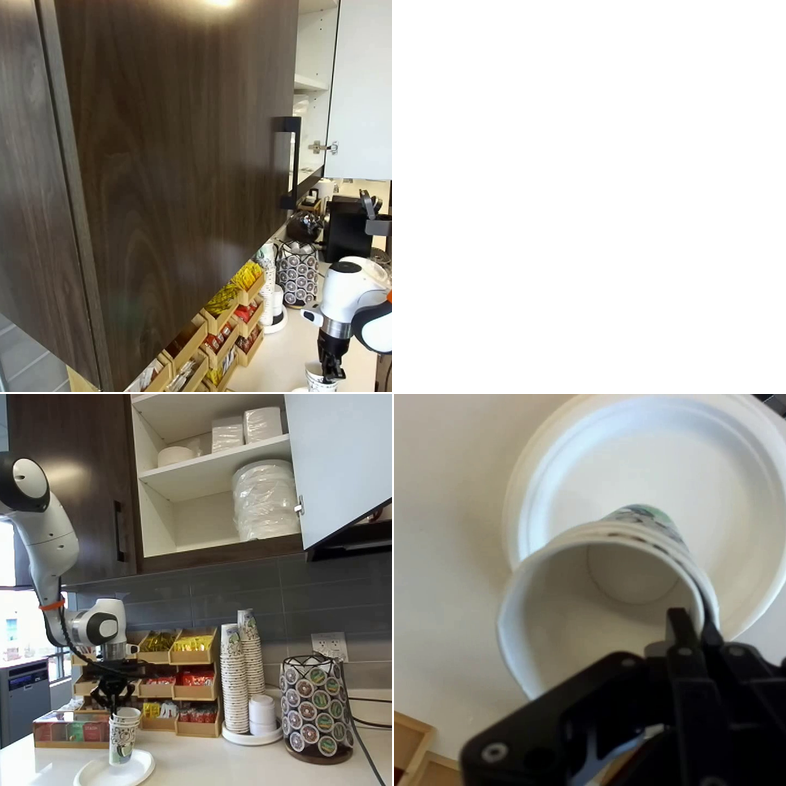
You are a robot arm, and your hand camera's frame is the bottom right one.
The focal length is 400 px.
How far is the surface at column 631, row 738 from me, looking through this camera?

12.1 cm

Which one's nearer, the surface at column 427, row 412 or the surface at column 560, row 659?

the surface at column 560, row 659

Say whether the surface at column 669, row 413 is located less than 10 cm from the camera that shot this. Reply YES or NO.

NO

Is the round white plate near column 725, row 476 located more distant from the camera compared to the surface at column 449, row 679? Reply YES or NO.

NO

